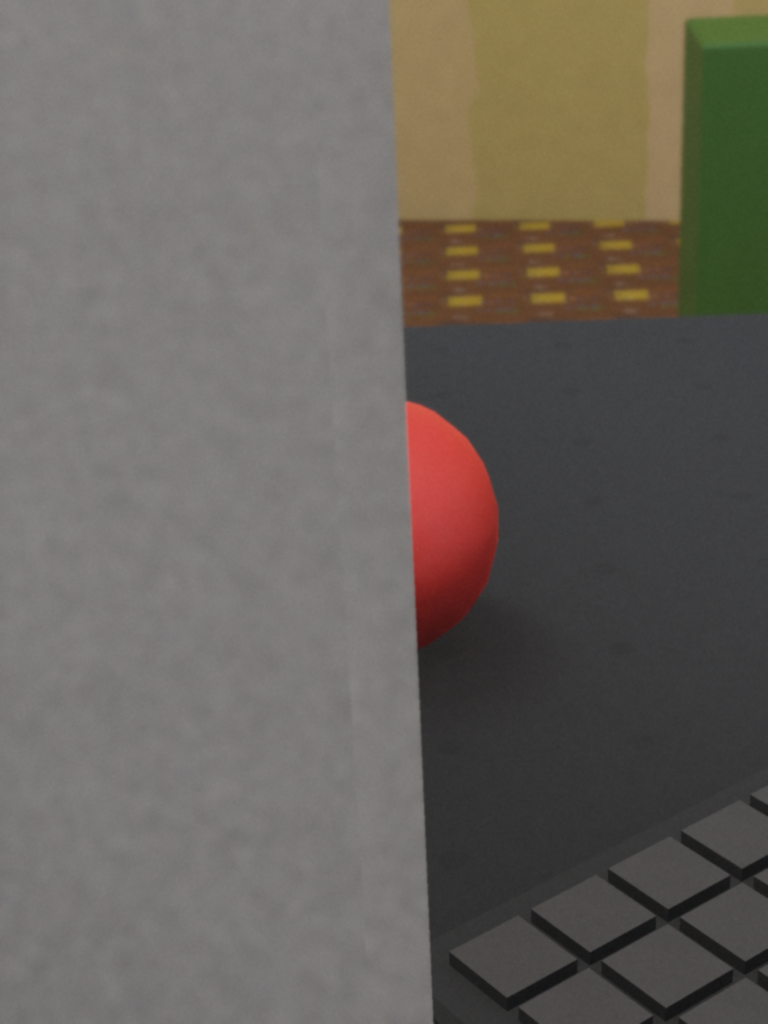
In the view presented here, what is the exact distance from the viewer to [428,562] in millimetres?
427

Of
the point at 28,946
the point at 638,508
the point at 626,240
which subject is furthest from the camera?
the point at 626,240

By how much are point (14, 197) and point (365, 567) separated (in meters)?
0.06

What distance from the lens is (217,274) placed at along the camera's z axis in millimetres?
188

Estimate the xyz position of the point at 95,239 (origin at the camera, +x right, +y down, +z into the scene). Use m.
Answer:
(-0.028, -0.027, 0.183)

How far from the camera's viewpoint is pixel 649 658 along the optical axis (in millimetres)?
453

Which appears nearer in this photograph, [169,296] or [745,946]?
[169,296]

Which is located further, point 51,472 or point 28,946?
point 28,946

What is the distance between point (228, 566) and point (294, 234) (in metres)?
0.04

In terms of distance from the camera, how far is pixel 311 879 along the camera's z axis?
221 millimetres

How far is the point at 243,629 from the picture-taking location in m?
0.20

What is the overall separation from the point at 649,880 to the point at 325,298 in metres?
0.19

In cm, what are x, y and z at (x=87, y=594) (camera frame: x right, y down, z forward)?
(-3.2, 0.9, 19.8)

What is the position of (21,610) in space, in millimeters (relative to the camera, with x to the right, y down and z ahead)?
(-38, 10, 197)

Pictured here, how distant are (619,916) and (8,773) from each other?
0.533ft

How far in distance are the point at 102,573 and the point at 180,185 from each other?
43 millimetres

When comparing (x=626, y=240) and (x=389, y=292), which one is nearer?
(x=389, y=292)

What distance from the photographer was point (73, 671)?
20.2 cm

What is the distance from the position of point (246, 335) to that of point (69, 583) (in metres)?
0.03

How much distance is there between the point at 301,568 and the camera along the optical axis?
204 mm

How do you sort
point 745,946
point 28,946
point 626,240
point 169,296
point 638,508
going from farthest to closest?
1. point 626,240
2. point 638,508
3. point 745,946
4. point 28,946
5. point 169,296

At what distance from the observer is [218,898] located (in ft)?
0.72

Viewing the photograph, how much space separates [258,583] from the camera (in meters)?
0.20
